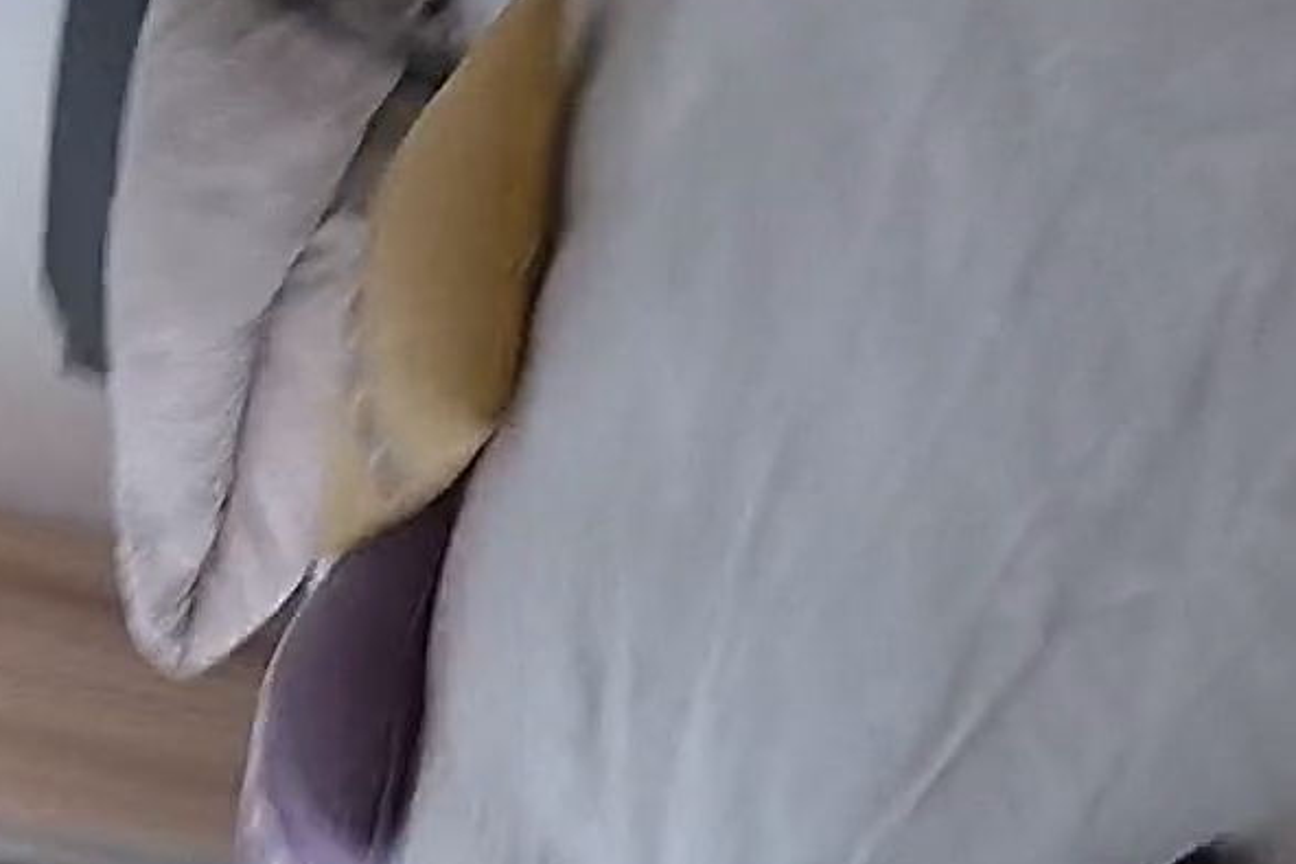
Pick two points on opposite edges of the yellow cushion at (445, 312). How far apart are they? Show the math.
Real size: about 40.1 cm
Edges: (412, 515), (494, 23)
Size in pixels = sqrt((494 - 412)^2 + (515 - 23)^2) = 499 px
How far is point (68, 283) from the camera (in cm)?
216.2
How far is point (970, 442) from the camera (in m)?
0.29
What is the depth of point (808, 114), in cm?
45.8
